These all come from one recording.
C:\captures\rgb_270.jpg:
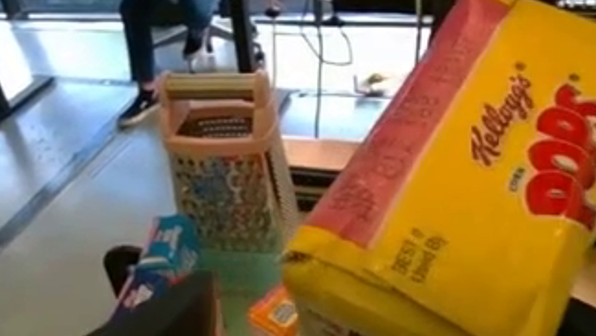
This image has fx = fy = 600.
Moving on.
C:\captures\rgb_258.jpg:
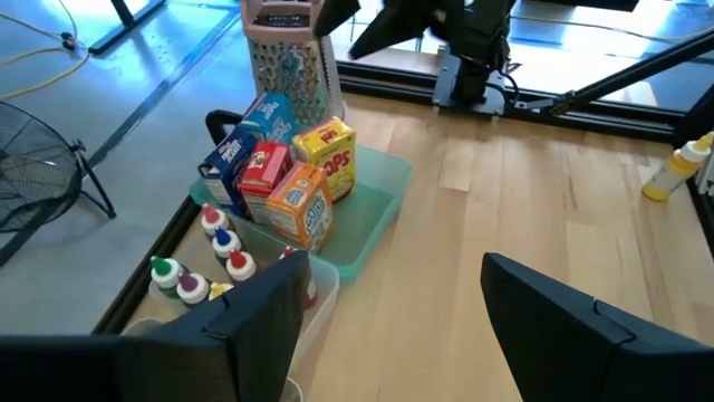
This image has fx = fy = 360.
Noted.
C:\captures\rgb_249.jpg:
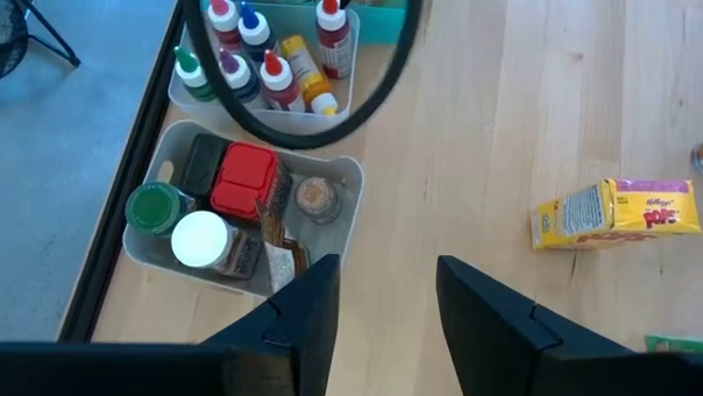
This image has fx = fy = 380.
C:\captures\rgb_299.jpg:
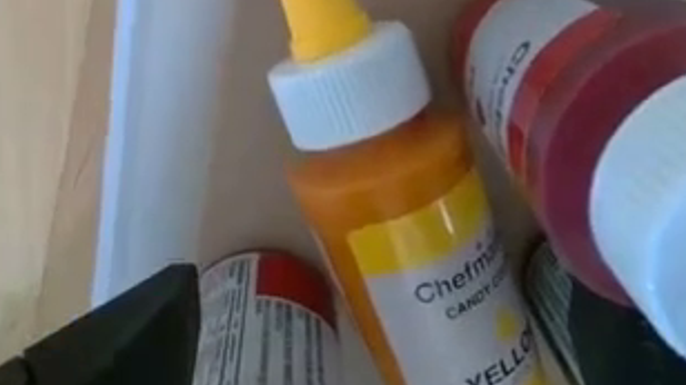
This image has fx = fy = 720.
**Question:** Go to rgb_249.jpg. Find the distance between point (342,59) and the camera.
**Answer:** 0.42 m

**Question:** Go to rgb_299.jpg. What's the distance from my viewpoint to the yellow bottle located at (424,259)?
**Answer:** 0.13 m

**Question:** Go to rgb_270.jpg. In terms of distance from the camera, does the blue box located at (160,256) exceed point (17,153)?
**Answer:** No

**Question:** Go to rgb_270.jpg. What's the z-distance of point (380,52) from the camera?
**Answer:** 3.04 m

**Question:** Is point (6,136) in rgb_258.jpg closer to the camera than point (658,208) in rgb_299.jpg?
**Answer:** No

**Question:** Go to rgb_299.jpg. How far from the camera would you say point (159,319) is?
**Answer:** 0.09 m

